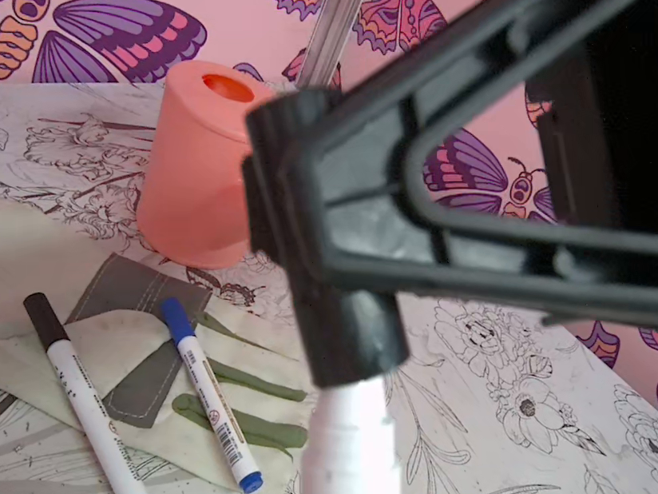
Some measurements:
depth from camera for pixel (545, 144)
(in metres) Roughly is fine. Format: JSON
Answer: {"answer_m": 0.11}
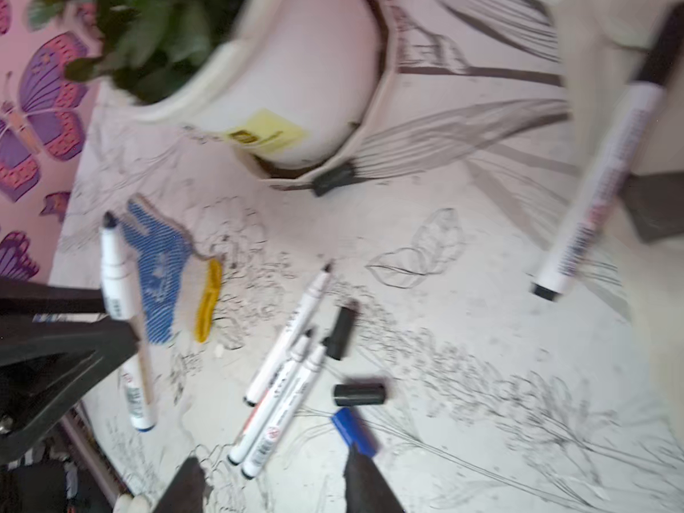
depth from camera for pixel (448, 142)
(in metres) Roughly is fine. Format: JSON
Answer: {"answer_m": 0.27}
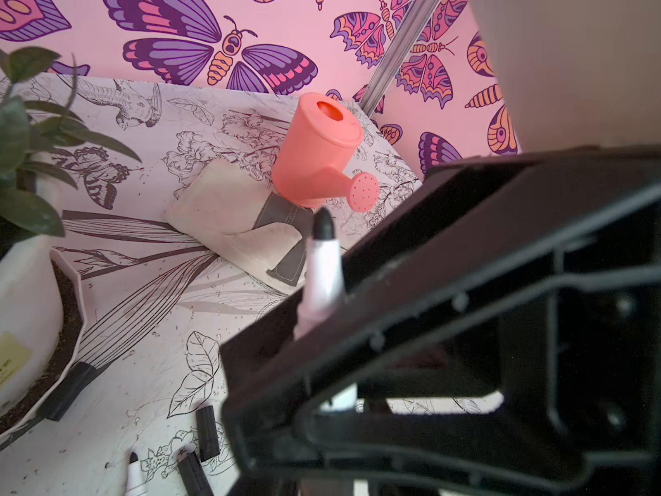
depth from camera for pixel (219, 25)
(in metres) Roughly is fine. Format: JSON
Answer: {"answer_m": 0.42}
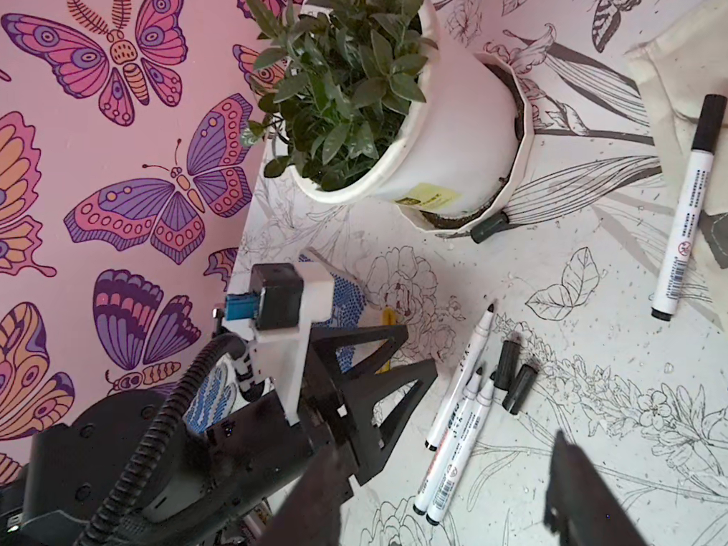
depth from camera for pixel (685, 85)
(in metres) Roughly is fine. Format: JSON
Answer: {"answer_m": 0.29}
